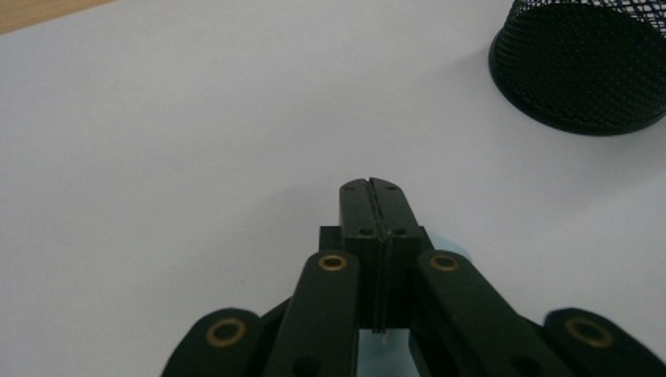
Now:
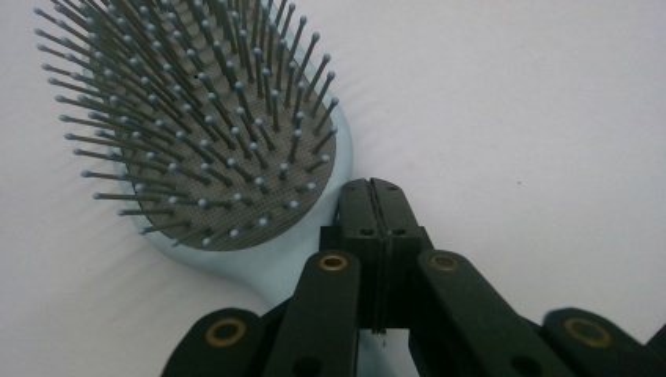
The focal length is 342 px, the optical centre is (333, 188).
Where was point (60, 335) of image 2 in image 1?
out of view
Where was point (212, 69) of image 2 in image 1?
out of view
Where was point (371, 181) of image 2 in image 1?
on the gripper
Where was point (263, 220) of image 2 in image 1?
out of view
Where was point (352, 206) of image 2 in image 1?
on the gripper
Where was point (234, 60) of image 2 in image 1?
out of view
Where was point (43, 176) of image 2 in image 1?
out of view
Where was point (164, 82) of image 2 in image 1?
out of view
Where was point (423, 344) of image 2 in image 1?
on the gripper
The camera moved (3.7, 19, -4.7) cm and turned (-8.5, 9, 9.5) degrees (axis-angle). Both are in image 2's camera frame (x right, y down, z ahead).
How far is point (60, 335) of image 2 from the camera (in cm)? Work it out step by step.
In image 1: out of view, so can't triangulate
Estimated depth ≈ 10.6 cm
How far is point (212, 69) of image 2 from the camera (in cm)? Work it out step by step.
In image 1: out of view, so can't triangulate
Estimated depth ≈ 9.4 cm
